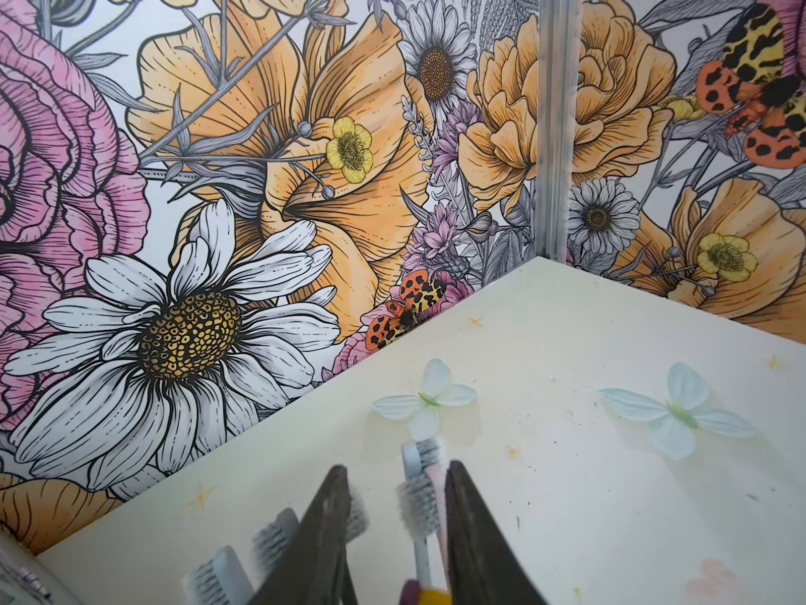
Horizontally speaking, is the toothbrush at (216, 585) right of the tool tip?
nope
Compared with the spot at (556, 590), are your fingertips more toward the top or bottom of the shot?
top
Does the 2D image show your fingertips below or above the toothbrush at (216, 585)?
above
